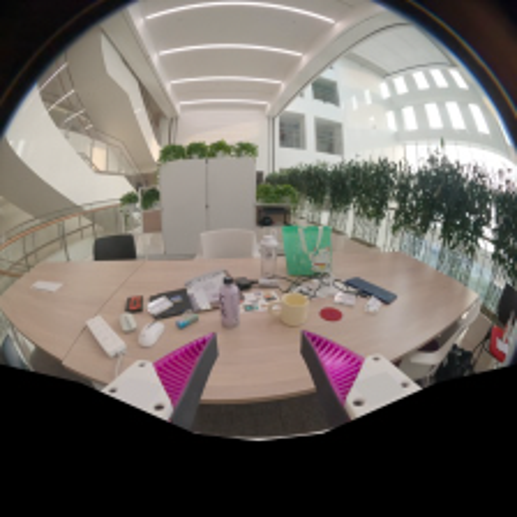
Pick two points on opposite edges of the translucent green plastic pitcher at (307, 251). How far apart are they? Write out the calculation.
True span ≈ 24.6 cm
Edge pixels: (285, 251), (331, 251)
Apparent span = 331 - 285 = 46 px
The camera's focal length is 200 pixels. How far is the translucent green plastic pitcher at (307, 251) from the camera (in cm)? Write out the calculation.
Depth = focal length * true span / apparent span = 200 * 24.6 / 46 = 107.0 cm
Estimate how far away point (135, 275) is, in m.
1.010
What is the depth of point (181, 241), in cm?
322.0
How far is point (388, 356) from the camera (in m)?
0.455
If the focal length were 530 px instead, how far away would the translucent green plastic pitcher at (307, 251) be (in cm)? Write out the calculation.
Depth = focal length * true span / apparent span = 530 * 24.6 / 46 = 283.4 cm
